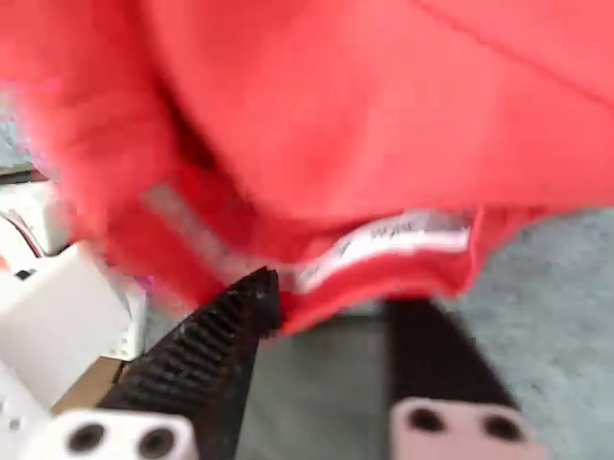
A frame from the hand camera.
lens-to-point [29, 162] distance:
7.3 inches
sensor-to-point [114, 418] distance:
3.0 inches
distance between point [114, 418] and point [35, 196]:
5.7 inches
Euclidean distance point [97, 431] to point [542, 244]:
4.8 inches
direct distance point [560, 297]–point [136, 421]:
4.9 inches
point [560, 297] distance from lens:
5.4 inches
